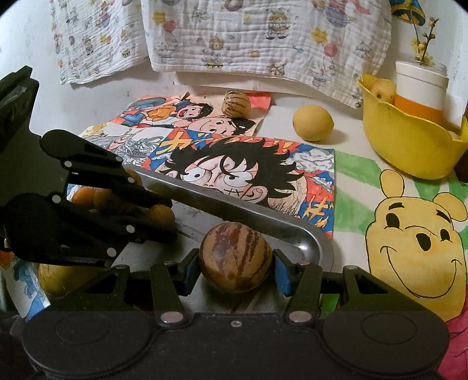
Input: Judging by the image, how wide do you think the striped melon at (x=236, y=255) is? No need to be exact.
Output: I'd put it at 4 cm.
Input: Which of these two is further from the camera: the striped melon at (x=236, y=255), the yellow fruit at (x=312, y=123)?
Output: I'd go with the yellow fruit.
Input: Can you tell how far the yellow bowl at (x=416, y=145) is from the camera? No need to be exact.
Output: Looks like 19 cm.
